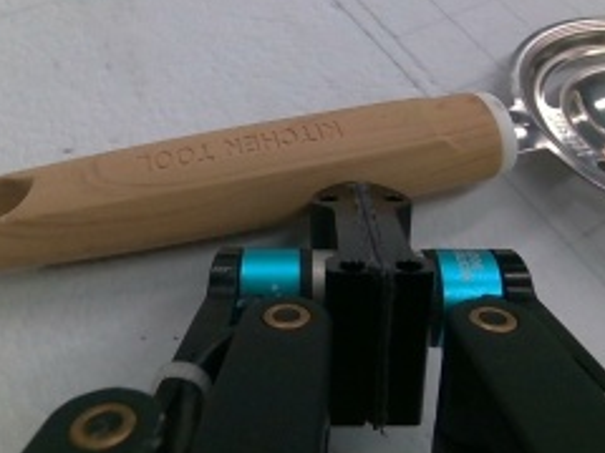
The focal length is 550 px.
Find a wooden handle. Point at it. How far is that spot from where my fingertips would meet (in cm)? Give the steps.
Where the fingertips would meet: pixel (349, 240), depth: about 11.4 cm
Wooden handle: pixel (185, 177), depth: about 10.6 cm
Forward = object depth - fingertip depth = 10.6 - 11.4 = -0.8 cm
Right of the fingertips: about -3.2 cm
Down from the fingertips: about -1.3 cm
Distance = sqrt(forward^2 + right^2 + down^2) = sqrt((-0.8)^2 + (-3.2)^2 + (-1.3)^2) = 3.5 cm
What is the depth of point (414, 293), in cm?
7.4
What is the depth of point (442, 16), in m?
0.158
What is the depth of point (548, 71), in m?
0.147
